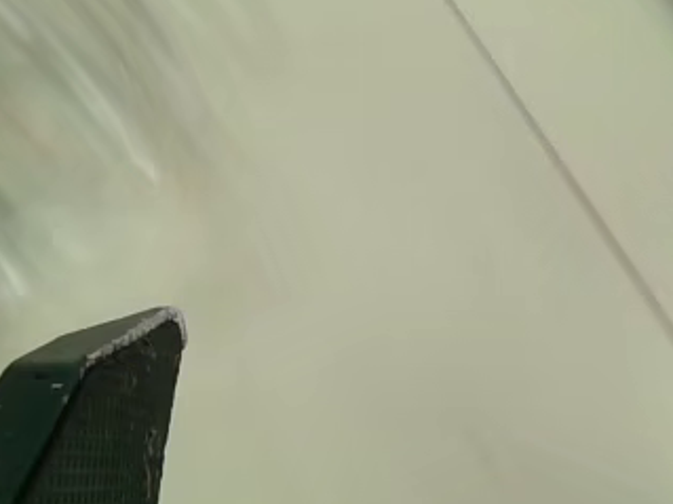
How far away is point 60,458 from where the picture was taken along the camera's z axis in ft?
0.221

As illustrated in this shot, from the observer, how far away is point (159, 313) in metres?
0.101

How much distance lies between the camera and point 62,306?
0.296 m

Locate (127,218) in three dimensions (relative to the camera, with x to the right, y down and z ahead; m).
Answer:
(-0.077, -0.012, 0.312)

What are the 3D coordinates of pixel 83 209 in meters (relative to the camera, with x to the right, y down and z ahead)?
(-0.094, -0.016, 0.314)

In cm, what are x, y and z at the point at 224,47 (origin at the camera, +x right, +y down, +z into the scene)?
(-4.6, -8.5, 34.6)

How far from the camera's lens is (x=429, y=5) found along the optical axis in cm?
36.9

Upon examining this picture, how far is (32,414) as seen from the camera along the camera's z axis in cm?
6.9

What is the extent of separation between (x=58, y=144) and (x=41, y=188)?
2.0cm

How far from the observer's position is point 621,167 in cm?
33.5

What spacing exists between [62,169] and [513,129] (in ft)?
0.592

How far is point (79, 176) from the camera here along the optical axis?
1.050 feet

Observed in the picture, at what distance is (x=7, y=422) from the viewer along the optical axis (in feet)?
0.225

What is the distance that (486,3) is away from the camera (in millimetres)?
372
